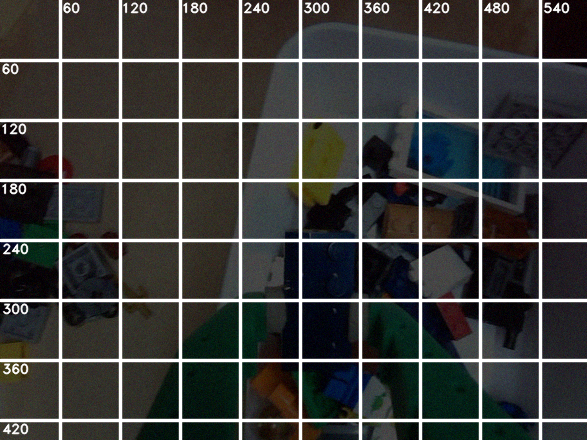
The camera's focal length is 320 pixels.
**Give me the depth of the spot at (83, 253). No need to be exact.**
roughly 143 mm

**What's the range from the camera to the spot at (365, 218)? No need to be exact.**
roughly 141 mm

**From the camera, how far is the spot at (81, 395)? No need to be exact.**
roughly 143 mm

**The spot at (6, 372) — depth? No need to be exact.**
roughly 139 mm

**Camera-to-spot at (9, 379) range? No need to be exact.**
roughly 138 mm

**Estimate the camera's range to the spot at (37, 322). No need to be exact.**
roughly 143 mm

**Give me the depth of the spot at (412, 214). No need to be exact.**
roughly 138 mm

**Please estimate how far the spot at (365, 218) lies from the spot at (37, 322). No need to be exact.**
roughly 154 mm

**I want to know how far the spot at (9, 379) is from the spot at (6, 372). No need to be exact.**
roughly 3 mm

